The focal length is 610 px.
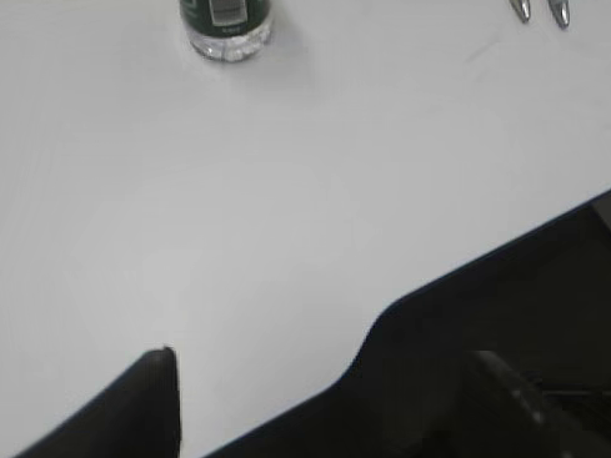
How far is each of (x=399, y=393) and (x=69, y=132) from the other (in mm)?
858

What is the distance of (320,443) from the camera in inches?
41.82

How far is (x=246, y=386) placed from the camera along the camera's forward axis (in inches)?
12.66

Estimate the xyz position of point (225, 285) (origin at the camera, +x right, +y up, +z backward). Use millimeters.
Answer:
(-45, -31, -343)

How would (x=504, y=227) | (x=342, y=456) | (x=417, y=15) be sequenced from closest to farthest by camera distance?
(x=504, y=227), (x=417, y=15), (x=342, y=456)

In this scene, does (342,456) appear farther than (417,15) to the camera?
Yes

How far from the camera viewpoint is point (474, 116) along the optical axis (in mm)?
388

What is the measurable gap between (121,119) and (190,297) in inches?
4.95

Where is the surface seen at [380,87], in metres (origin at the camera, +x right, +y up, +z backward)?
(0.048, 0.091, -0.395)

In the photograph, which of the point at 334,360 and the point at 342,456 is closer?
the point at 334,360

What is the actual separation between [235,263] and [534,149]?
0.641 ft

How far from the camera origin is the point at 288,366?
1.069ft

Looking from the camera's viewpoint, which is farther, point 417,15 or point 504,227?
point 417,15

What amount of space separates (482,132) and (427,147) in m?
0.036

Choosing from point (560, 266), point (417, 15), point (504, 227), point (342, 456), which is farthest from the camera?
point (560, 266)

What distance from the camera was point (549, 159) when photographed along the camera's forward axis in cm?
37.7

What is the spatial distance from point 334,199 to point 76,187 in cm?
15.3

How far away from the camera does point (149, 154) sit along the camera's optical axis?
374 millimetres

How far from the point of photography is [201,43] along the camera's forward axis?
387 mm

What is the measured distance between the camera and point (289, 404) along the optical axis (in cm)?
31.9

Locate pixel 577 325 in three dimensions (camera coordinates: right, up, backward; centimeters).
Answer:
(49.8, -17.6, -113.4)

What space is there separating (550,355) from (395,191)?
880 millimetres

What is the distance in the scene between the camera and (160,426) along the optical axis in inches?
4.18
